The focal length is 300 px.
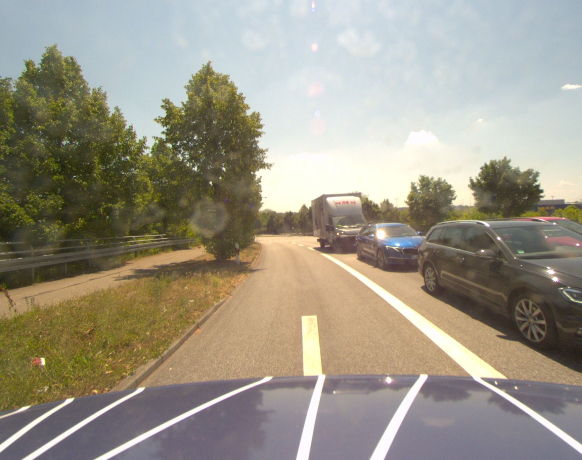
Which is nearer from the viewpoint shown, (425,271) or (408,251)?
(425,271)

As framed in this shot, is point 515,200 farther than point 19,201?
Yes

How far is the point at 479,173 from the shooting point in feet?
107

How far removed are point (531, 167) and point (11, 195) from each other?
40360 mm

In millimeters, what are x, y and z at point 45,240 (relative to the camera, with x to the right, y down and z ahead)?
(-7170, 289, 9817)

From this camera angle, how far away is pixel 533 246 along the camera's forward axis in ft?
13.1

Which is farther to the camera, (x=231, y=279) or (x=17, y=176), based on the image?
(x=17, y=176)

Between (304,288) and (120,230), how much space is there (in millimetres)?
9438

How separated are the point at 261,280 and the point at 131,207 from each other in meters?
7.76

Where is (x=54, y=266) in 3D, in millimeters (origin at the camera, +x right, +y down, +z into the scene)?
(-7208, 1120, 10221)

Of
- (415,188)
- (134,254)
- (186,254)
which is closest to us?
(134,254)

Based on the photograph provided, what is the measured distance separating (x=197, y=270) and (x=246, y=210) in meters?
13.9

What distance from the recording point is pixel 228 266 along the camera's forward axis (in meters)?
12.7

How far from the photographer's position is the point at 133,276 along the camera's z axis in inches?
432

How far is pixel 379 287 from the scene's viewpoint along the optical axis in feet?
24.2

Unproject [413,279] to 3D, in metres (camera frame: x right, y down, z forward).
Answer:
(3.45, 1.37, 8.07)

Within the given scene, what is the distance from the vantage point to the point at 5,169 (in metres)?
10.1

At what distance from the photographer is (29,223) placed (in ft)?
30.9

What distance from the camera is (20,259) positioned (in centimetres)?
952

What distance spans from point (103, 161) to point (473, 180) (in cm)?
3531

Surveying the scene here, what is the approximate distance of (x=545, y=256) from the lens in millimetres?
4397

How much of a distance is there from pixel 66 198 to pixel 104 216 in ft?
4.63

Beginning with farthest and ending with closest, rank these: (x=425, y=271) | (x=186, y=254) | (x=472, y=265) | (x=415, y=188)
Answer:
(x=415, y=188) → (x=186, y=254) → (x=425, y=271) → (x=472, y=265)
